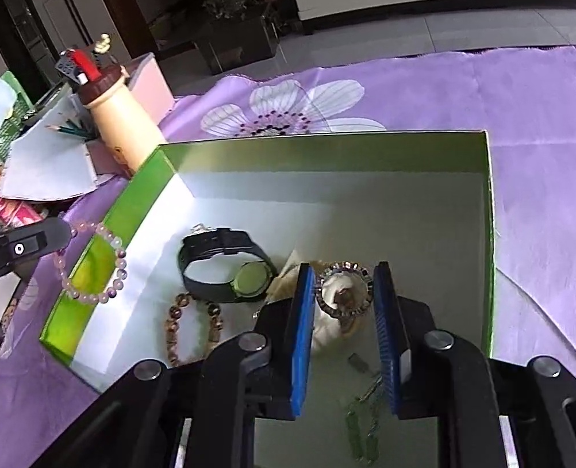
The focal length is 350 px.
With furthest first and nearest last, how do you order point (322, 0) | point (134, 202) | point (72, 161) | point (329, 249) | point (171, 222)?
point (322, 0)
point (72, 161)
point (171, 222)
point (134, 202)
point (329, 249)

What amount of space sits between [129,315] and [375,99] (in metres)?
0.34

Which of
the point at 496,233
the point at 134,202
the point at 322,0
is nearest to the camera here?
the point at 496,233

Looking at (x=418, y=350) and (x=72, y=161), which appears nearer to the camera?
(x=418, y=350)

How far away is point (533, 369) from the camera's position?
5.9cm

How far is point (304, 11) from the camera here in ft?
5.02

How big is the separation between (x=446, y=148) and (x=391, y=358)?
168 mm

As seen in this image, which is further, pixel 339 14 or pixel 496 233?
pixel 339 14

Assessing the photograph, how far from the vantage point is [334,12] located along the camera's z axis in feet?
4.94

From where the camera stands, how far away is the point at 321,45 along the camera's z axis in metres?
1.53

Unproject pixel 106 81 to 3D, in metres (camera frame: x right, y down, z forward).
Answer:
(-0.211, -0.158, 0.333)

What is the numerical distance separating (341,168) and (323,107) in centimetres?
16.7

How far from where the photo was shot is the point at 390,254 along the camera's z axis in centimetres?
24.0

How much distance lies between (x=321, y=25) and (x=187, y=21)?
1928 mm

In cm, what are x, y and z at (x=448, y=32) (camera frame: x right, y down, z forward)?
(68.8, -88.3, 125.8)

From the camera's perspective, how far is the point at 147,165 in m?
0.30

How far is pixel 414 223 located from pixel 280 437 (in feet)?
0.57

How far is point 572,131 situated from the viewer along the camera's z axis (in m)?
0.24

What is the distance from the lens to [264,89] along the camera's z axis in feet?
1.50

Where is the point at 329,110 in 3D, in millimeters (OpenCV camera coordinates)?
(45, -138, 378)

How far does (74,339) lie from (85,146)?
29.0 centimetres

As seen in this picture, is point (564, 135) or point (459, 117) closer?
point (564, 135)

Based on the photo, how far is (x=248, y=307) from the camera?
0.844 feet
